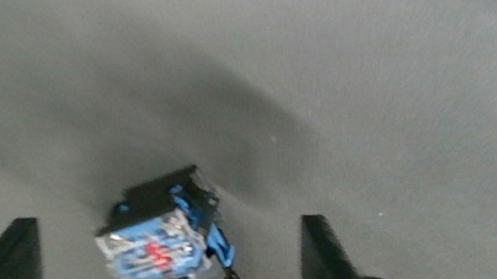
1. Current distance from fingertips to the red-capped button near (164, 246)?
It's 1.2 cm.
